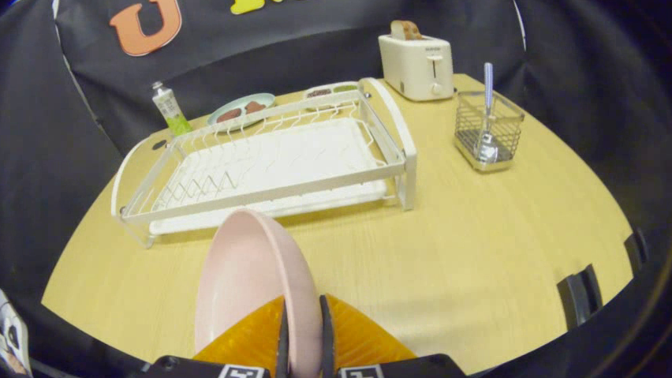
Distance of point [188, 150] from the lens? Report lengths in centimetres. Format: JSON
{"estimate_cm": 52.0}
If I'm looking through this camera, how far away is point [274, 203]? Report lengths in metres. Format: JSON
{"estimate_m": 0.333}
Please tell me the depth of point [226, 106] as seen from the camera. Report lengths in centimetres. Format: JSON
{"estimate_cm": 68.6}
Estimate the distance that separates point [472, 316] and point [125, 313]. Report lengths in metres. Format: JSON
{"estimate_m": 0.439}
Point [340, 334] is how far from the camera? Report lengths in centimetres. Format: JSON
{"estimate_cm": 9.4}
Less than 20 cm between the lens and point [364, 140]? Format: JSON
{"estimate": false}
